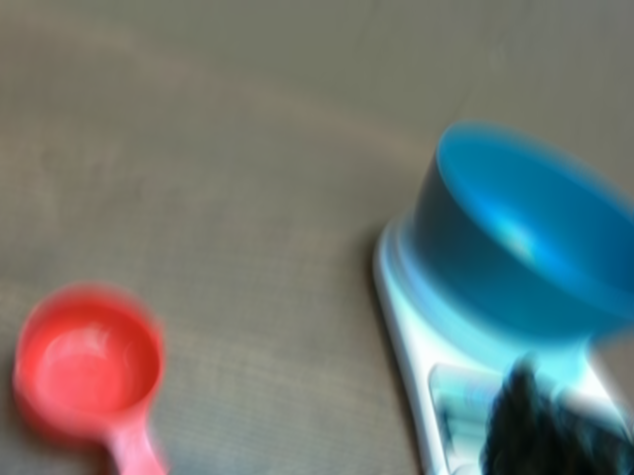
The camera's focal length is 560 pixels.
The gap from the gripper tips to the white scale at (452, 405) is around 25.7 centimetres.
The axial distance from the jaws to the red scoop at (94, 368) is 12.5 centimetres.
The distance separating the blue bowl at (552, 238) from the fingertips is 40.9 centimetres.
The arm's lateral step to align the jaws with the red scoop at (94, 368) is 6.5 centimetres left.
